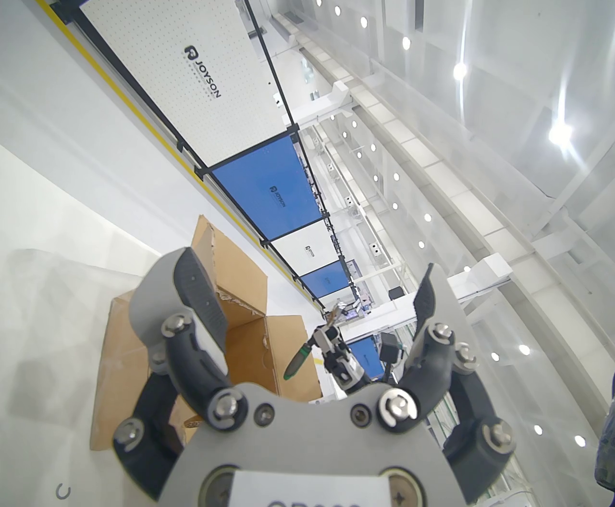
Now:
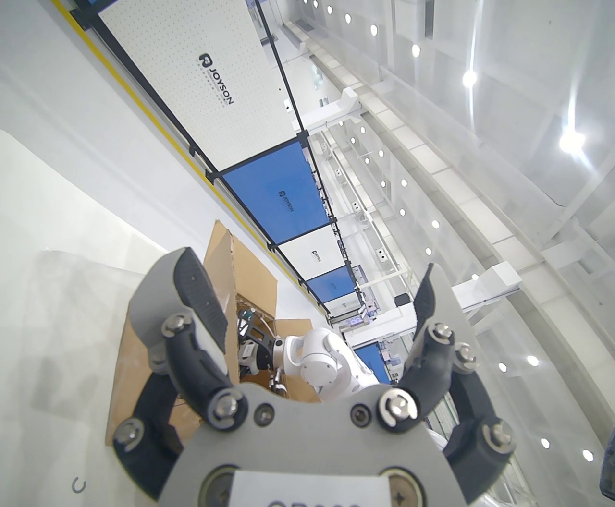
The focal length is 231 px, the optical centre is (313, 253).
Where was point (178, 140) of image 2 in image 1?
[165, 136]
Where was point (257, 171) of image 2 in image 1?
[247, 167]
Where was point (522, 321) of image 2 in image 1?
[513, 311]
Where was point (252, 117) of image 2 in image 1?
[241, 111]
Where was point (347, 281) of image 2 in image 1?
[341, 276]
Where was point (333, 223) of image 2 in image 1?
[326, 219]
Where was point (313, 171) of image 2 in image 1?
[305, 166]
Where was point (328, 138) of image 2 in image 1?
[320, 132]
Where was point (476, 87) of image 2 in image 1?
[466, 79]
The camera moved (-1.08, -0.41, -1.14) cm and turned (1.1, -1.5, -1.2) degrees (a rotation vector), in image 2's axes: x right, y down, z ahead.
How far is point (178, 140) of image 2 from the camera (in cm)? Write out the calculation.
Match in image 1: (165, 136)
Lens distortion: too large to triangulate
Depth ≈ 213.4 cm
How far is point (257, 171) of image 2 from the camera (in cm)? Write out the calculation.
Match in image 1: (247, 167)
Lens distortion: small
Without the rotation = (247, 167) rotated by (-1.1, 1.5, 1.2) degrees = (256, 171)
Disparity in x = 256 - 257 = -1 px, too small to triangulate
Depth ≈ 268.1 cm
